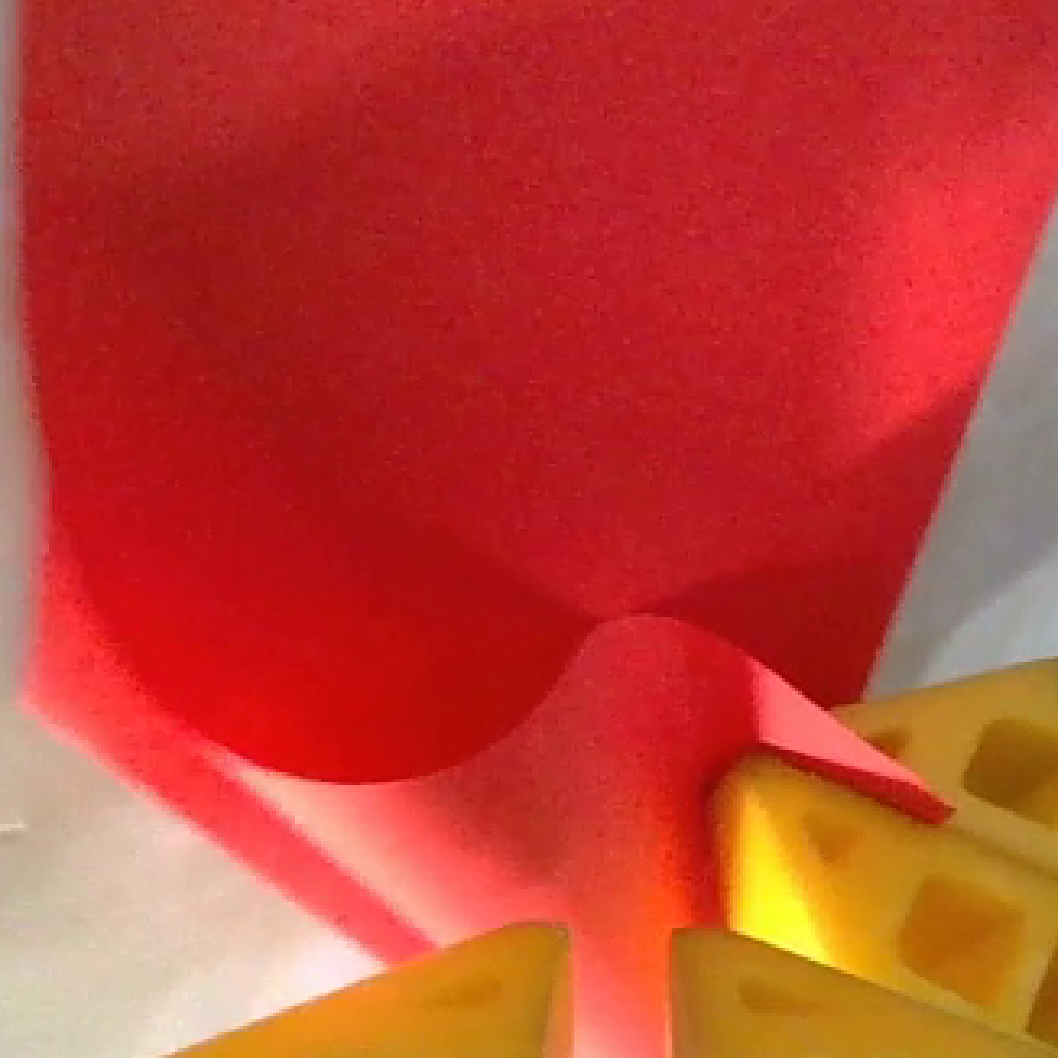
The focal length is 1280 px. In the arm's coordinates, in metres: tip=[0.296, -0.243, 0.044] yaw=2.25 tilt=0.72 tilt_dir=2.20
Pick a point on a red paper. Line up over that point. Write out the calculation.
Red paper: pixel (550, 131)
Going straight down, the gripper lands at: (410, 797)
Gap right in the image ≈ 0.017 m
Gap up in the image ≈ 0.056 m
Image right, in the arm's axes = (cos(yaw), sin(yaw)) = (cos(2.25), sin(2.25)) = (-0.628, 0.778)
Image up, in the arm's axes = (-sin(yaw), cos(yaw)) = (-0.778, -0.628)
Move = gap right × image right + gap up × image up = 0.017 × (-0.628, 0.778) + 0.056 × (-0.778, -0.628) = (-0.054, -0.022) m
Target = tip + move = (0.296, -0.243) + (-0.054, -0.022) = (0.242, -0.265) m
Length of the move = √((-0.054)² + (-0.022)²) = 0.058 m
Lined up already (within 0.02 m)? 0.058 ≥ 0.02, so no
